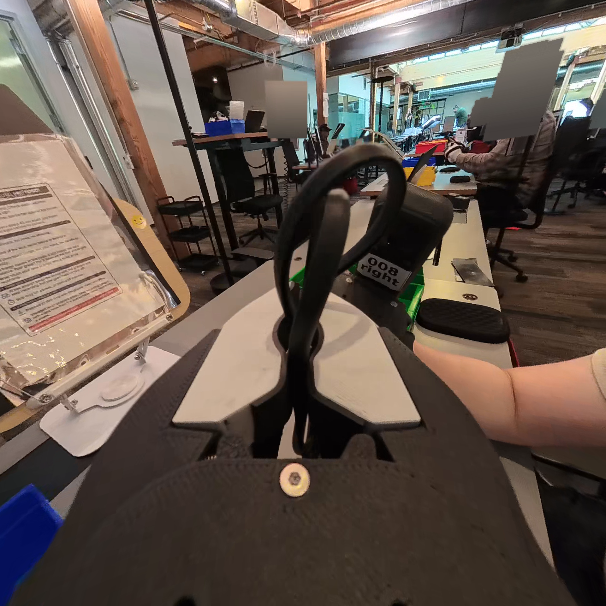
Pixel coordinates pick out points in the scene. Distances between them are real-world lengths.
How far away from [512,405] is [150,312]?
57.7cm

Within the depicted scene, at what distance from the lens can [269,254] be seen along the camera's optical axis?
1.317 m

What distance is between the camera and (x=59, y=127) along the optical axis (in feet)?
9.861

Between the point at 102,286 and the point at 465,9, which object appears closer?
the point at 102,286

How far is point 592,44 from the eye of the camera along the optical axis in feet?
13.565

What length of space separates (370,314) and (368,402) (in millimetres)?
129

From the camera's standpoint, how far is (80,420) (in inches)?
17.81

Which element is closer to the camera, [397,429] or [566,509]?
[397,429]

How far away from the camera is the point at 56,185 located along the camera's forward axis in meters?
0.368

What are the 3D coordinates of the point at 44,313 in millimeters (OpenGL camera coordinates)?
(-353, -14, -347)

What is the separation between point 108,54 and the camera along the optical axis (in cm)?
215.9

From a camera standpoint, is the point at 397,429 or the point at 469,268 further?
the point at 469,268

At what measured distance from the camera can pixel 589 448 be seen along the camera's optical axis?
442 millimetres

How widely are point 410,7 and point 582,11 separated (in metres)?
2.648

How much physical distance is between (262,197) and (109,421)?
3054 millimetres

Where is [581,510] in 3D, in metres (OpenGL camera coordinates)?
(0.424, -0.316, -0.387)

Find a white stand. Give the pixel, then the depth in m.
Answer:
[95,413], 0.461 m

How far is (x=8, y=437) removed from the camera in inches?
49.32
